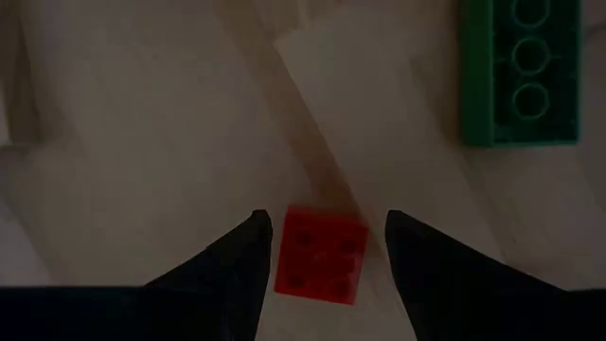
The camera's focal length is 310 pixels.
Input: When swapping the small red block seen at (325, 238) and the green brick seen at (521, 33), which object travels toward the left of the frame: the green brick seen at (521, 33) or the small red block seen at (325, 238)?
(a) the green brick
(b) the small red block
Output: a
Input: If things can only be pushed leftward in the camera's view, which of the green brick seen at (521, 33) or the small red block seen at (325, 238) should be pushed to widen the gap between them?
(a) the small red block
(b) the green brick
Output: a
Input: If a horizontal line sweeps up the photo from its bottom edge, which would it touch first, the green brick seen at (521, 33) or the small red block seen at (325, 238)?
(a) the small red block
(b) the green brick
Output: a
